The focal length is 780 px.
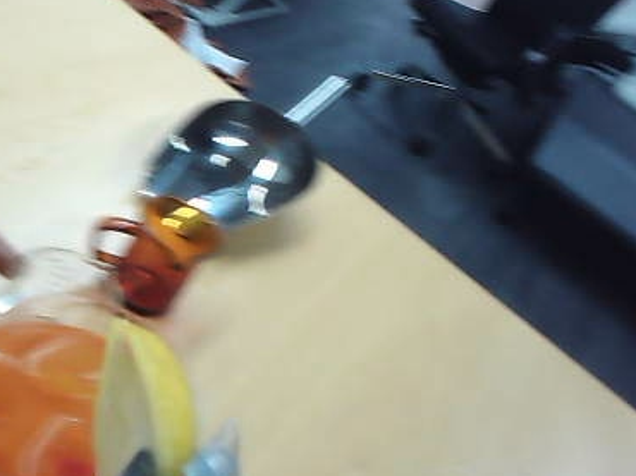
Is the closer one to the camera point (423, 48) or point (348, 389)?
point (348, 389)

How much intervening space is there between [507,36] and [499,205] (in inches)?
24.96

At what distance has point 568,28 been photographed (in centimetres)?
256.8

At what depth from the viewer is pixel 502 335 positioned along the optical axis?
0.74 metres

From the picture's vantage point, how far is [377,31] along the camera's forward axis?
3.85 m

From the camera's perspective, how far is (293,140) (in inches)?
27.27

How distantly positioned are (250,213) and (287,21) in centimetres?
285.8

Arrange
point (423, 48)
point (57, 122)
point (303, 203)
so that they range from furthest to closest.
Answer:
point (423, 48), point (303, 203), point (57, 122)

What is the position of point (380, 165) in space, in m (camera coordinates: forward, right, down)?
(2.742, 0.219, -0.253)

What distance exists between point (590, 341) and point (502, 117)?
118.0cm

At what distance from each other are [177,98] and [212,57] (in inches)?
75.54

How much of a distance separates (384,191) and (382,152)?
0.922 feet

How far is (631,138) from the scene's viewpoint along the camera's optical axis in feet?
9.96

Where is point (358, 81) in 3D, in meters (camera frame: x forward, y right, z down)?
(3.229, 0.169, -0.650)

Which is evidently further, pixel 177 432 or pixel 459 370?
pixel 459 370

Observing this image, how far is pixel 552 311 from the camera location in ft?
8.50

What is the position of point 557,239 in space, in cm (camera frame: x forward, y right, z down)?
(305.4, 89.5, 0.1)

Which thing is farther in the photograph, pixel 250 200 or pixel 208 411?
pixel 250 200

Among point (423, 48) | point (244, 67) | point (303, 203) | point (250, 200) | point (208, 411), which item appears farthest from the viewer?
point (423, 48)

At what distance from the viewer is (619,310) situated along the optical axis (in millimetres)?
2864

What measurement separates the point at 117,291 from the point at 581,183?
2.52 meters

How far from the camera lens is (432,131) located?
3.23m

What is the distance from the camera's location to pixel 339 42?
11.323 ft
